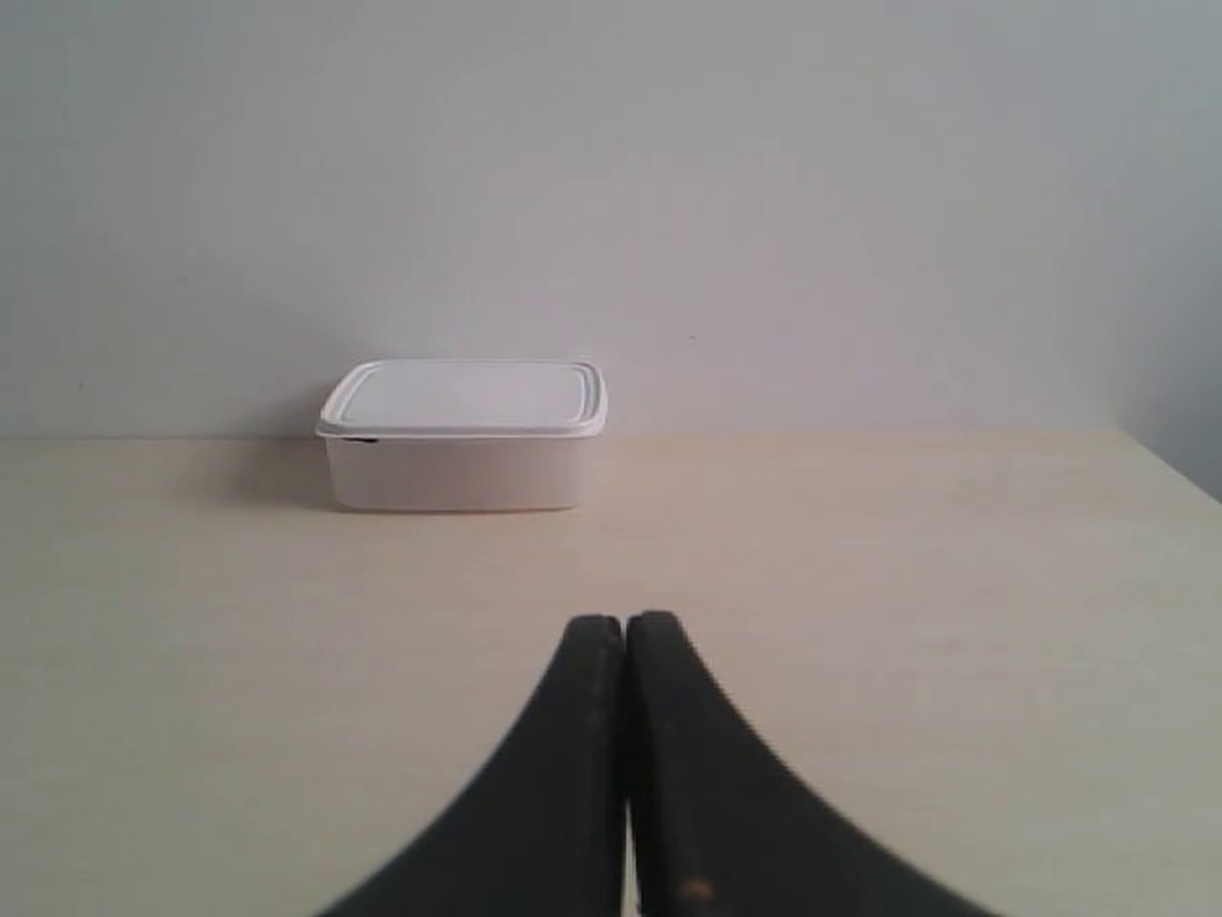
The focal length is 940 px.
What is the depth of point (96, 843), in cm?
37.1
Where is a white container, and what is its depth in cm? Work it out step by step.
Position in the image: (426, 434)
Edge pixels: (323, 435), (596, 435)
Size in pixels = 596 - 323 = 273 px
Physical size: about 17.2 cm
Distance from the camera = focal length * physical size / size in pixels = 940 * 17.2 / 273 = 59.2 cm
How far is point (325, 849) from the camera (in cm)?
37.0
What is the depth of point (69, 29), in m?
0.610
